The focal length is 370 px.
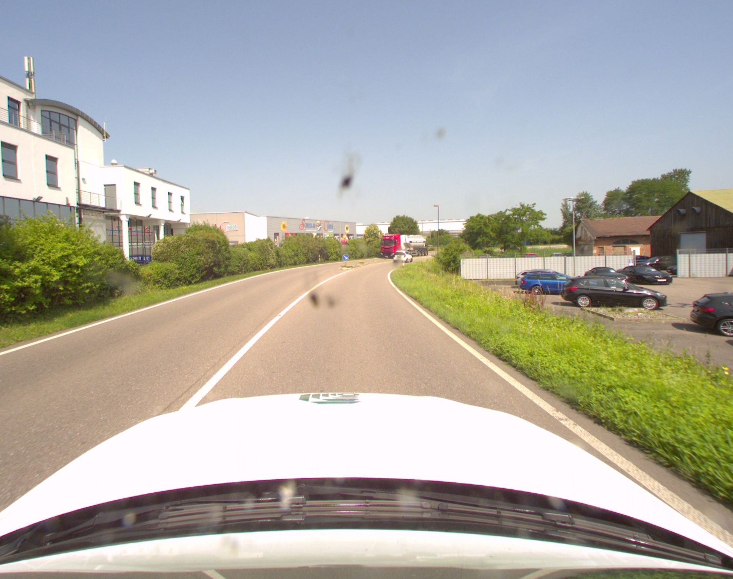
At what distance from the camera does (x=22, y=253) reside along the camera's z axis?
6988 millimetres

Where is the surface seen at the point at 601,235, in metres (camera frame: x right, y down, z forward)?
(33.48, -8.01, 57.21)

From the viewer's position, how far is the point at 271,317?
344 inches

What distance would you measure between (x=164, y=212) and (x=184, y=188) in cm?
647

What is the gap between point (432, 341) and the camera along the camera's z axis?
6.80m

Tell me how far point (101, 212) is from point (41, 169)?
31.5 feet

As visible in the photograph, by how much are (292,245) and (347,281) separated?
18443mm

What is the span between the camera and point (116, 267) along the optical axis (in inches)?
432

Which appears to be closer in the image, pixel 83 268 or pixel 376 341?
pixel 376 341

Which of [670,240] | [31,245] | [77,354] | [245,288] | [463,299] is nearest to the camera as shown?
[77,354]

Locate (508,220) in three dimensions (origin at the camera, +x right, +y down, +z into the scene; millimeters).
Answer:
(23658, -11810, 65376)

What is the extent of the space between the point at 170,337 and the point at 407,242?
5952 cm

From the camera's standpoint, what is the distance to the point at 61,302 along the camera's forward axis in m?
8.39

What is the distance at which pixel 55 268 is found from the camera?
7.89 m

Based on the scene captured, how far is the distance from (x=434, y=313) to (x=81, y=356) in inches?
298

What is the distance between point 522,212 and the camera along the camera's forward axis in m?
65.3

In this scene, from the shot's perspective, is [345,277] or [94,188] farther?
[94,188]

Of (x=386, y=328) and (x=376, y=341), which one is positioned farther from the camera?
(x=386, y=328)

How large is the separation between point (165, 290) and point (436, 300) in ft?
34.7

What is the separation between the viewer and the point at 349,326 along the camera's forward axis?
26.2 ft

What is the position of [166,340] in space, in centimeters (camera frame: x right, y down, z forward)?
(-360, 91, 634)

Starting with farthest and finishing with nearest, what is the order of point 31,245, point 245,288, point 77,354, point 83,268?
point 245,288 → point 83,268 → point 31,245 → point 77,354

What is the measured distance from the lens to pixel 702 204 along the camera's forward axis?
41.2 metres
